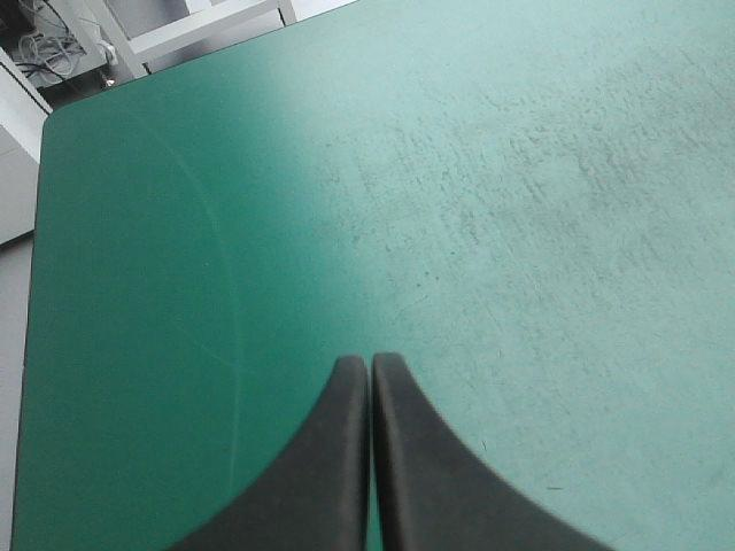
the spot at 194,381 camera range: 18.7 in.
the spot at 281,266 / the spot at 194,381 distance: 4.9 in.
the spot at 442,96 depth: 23.9 in.
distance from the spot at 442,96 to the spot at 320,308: 10.7 in.
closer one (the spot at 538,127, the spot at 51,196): The spot at 538,127.
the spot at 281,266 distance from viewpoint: 20.6 in.
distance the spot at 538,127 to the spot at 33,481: 21.1 in.
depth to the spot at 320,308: 19.3 in.
